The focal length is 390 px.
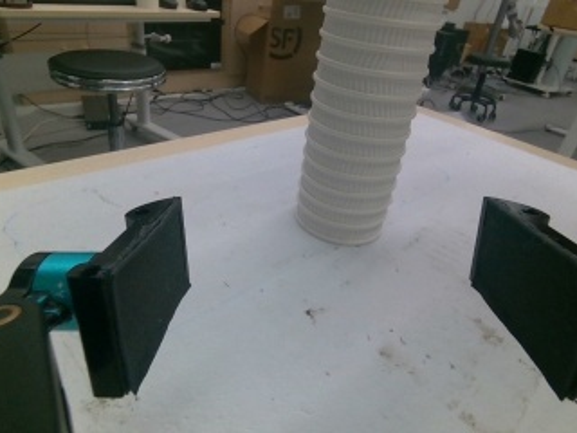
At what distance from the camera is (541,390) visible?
217 millimetres

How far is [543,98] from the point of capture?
415.9 centimetres

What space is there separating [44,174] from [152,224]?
0.34 m

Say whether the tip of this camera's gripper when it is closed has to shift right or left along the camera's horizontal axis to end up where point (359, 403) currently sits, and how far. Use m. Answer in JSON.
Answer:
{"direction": "right", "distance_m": 0.025}

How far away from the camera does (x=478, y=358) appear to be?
0.761 ft

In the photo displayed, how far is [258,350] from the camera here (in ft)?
0.72

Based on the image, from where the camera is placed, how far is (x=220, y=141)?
46.5 cm

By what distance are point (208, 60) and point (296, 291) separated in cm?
278.7

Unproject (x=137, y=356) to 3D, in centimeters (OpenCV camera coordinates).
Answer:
(-3.0, 2.8, 7.7)

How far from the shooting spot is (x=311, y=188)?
1.009 ft

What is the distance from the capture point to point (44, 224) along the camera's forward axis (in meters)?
0.29

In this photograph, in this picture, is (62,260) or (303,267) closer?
(62,260)

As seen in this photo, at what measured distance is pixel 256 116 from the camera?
246.7 cm

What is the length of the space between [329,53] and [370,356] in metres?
0.19

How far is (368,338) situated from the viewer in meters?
0.24

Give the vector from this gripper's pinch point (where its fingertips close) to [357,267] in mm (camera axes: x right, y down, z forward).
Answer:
(40, 31, 179)

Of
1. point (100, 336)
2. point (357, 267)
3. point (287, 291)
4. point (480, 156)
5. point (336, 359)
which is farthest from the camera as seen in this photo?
point (480, 156)

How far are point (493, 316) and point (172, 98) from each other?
262.0 cm

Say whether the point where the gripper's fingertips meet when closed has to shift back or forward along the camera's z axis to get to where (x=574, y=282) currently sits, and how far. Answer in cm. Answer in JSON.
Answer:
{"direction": "back", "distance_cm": 4.3}

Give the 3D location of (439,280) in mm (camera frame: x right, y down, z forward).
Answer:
(113, 48, 290)

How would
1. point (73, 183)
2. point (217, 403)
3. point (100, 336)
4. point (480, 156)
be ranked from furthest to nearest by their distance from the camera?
1. point (480, 156)
2. point (73, 183)
3. point (217, 403)
4. point (100, 336)

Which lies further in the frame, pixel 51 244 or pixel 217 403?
pixel 51 244

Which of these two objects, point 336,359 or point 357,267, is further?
point 357,267

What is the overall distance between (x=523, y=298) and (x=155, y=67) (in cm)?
126.3

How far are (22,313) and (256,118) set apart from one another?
2.47m

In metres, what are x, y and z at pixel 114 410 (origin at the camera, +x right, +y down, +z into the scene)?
(-0.081, 0.090, 0.183)

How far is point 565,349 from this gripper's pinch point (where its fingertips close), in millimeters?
60
